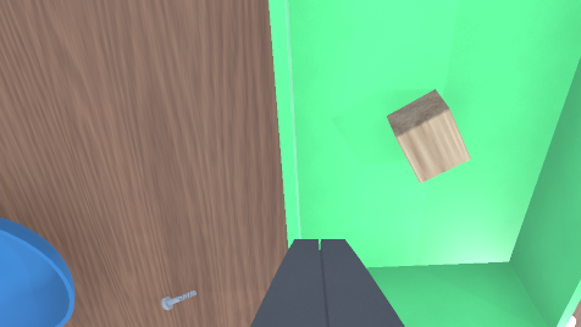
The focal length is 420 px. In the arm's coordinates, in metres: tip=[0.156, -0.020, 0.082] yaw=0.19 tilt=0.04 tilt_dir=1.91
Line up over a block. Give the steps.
Block: pixel (429, 136)
Where the gripper would land: (307, 102)
Error right in the image ≈ 0.059 m
Error up in the image ≈ -0.006 m
Image right, in the arm's axes = (cos(yaw), sin(yaw)) = (cos(0.19), sin(0.19)) = (0.982, 0.189)
Image up, in the arm's axes = (-sin(yaw), cos(yaw)) = (-0.189, 0.982)
Move = error right × image right + error up × image up = 0.059 × (0.982, 0.189) + (-0.006) × (-0.189, 0.982) = (0.059, 0.005) m
Target = tip + move = (0.156, -0.020) + (0.059, 0.005) = (0.215, -0.015) m
Distance to move = √(0.059² + 0.005²) = 0.059 m
Lined up before moving (within 0.02 m)? 0.059 ≥ 0.02, so no
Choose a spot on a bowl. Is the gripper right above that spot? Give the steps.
Bowl: pixel (9, 278)
Where the gripper would land: (307, 102)
Error right in the image ≈ -0.208 m
Error up in the image ≈ -0.132 m
Image right, in the arm's axes = (cos(yaw), sin(yaw)) = (cos(0.19), sin(0.19)) = (0.982, 0.189)
Image up, in the arm's axes = (-sin(yaw), cos(yaw)) = (-0.189, 0.982)
Move = error right × image right + error up × image up = -0.208 × (0.982, 0.189) + (-0.132) × (-0.189, 0.982) = (-0.179, -0.169) m
Target = tip + move = (0.156, -0.020) + (-0.179, -0.169) = (-0.023, -0.189) m
Distance to move = √((-0.179)² + (-0.169)²) = 0.246 m
Lined up (within 0.02 m)? 0.246 ≥ 0.02, so no
